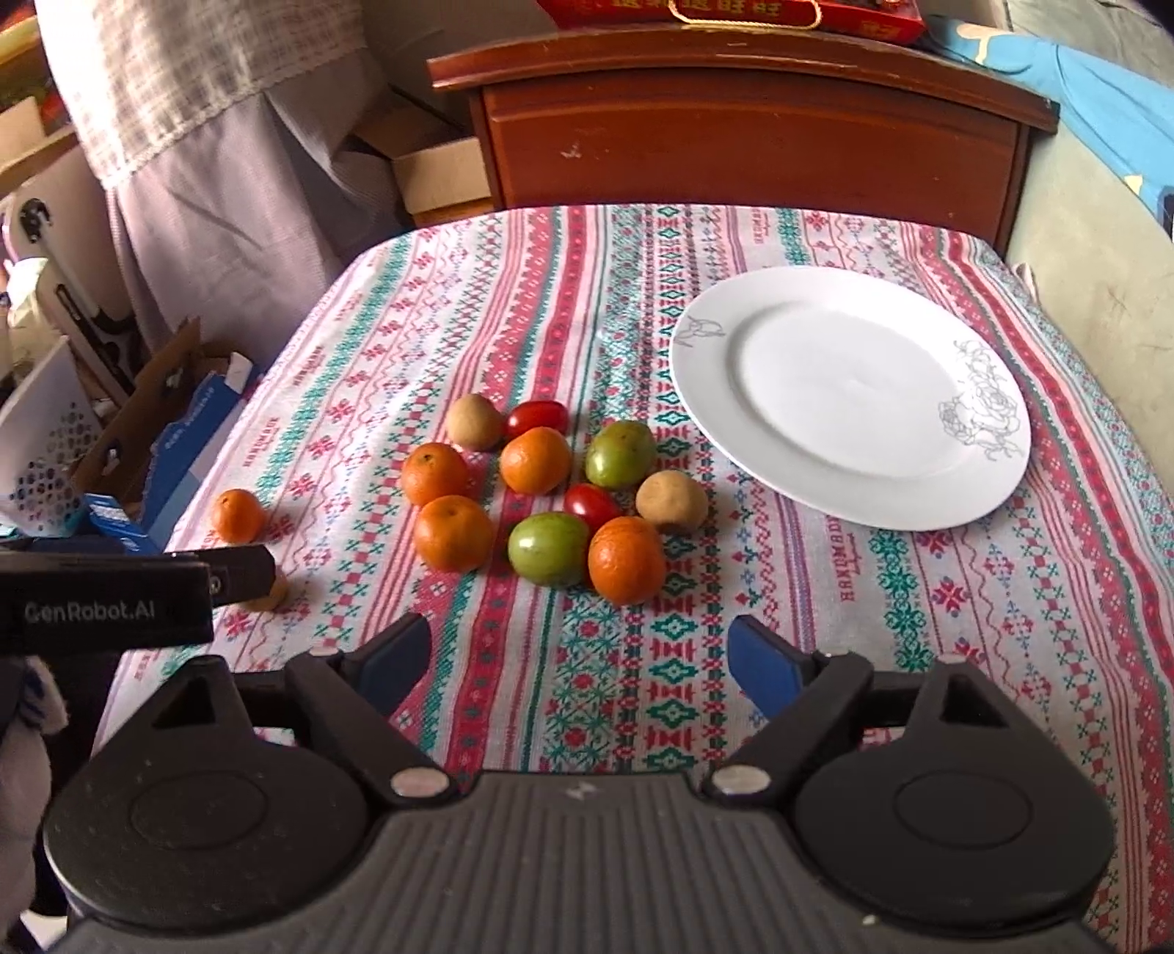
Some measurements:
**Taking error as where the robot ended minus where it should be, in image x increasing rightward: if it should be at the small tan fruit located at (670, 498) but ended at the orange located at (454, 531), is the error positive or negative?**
negative

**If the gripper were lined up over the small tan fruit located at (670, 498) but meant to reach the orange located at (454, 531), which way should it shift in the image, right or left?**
left

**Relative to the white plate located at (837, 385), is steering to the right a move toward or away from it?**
toward

